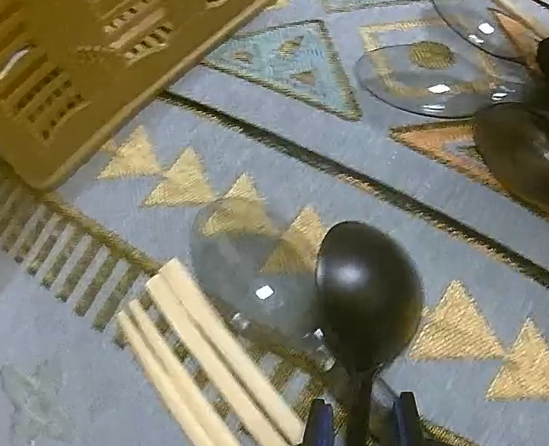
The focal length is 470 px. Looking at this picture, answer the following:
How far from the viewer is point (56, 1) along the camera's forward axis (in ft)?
0.43

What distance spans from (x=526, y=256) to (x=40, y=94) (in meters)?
0.18

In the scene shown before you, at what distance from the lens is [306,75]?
0.18 meters

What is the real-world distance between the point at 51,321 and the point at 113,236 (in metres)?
0.04

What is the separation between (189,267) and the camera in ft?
0.52

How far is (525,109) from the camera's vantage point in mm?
155

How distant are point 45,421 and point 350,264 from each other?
0.12 metres

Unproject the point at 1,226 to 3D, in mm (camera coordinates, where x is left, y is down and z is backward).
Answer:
(124, -3, -186)

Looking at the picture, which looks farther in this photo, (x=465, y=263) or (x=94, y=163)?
(x=94, y=163)

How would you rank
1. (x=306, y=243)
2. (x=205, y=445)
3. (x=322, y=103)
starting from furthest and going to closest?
(x=322, y=103)
(x=306, y=243)
(x=205, y=445)

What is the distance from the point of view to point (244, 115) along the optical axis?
0.18 metres

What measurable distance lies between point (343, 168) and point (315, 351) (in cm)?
6.4

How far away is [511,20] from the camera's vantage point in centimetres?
17.9

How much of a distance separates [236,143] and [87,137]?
6.5 cm

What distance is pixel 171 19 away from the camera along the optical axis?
0.567ft

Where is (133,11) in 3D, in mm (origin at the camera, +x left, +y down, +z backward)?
(55, -80, -158)

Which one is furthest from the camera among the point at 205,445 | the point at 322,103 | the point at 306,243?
the point at 322,103

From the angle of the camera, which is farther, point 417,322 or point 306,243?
point 306,243

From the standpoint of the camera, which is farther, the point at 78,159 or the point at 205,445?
the point at 78,159

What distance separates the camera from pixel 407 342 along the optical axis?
0.13 metres

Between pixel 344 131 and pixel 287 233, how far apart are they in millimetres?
44

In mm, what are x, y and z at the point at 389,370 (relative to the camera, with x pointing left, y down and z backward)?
(-34, 44, -131)

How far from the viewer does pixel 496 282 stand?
13.5 cm
